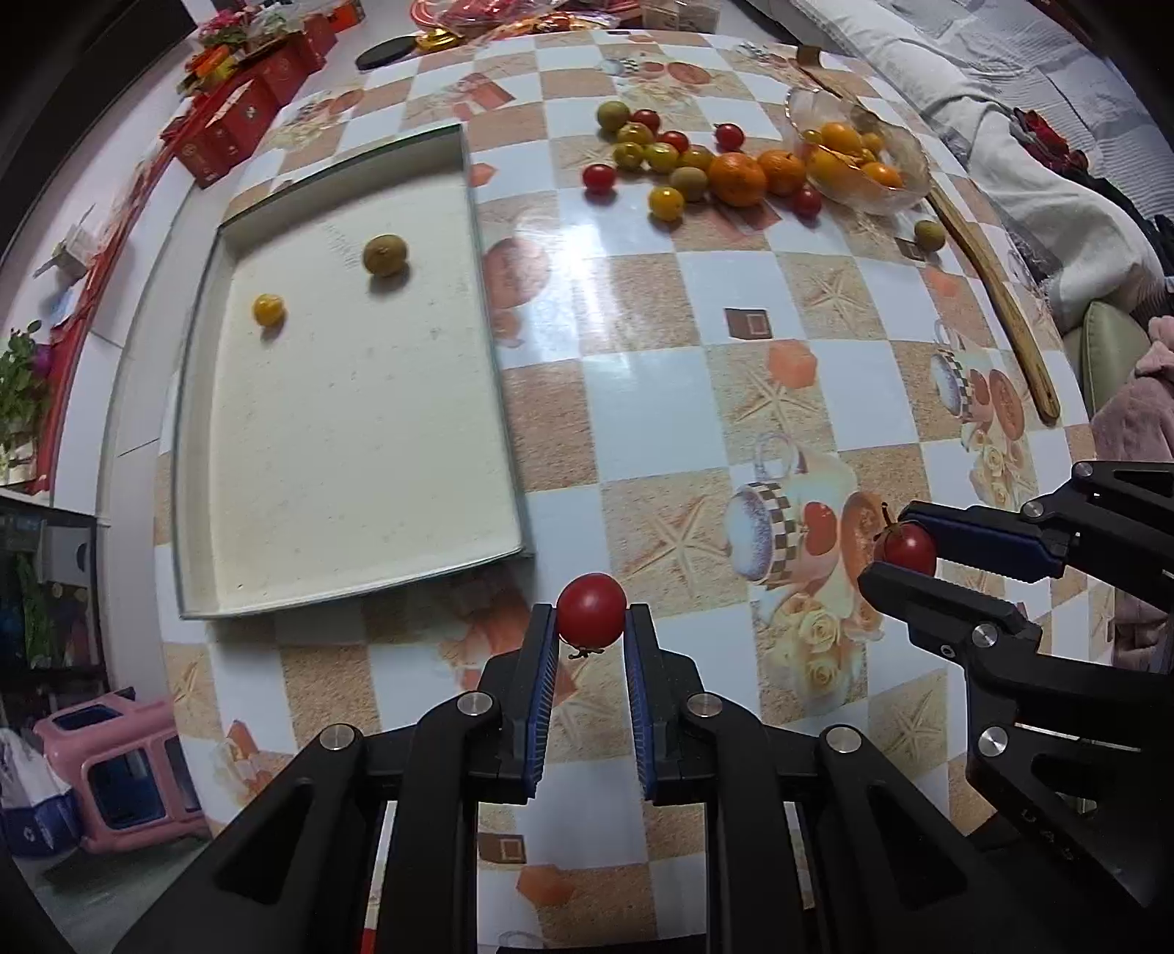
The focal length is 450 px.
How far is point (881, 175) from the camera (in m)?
0.218
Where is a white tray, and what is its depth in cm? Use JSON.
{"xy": [344, 459], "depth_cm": 21.7}
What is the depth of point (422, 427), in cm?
22.0
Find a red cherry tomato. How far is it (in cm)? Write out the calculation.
Position in the image: (593, 604)
Opposite edges: (591, 573), (591, 652)
Span in pixels = 652 - 573 = 79 px
Actual span ~ 2.2 cm
Distance from the camera = focal length * actual span / span in pixels = 450 * 2.2 / 79 = 12.5 cm
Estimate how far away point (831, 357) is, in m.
0.226
